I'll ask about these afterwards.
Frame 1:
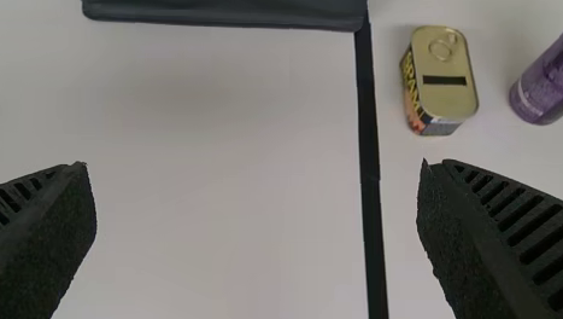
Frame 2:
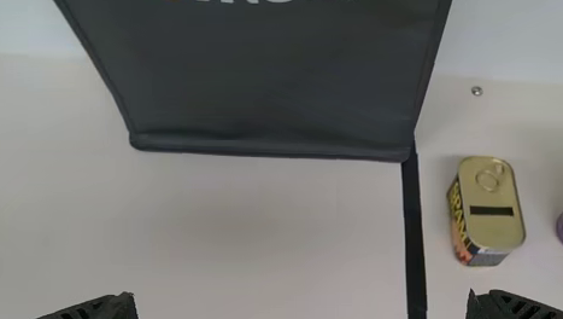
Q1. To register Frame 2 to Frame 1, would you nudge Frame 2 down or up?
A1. up

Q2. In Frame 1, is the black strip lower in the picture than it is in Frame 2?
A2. no

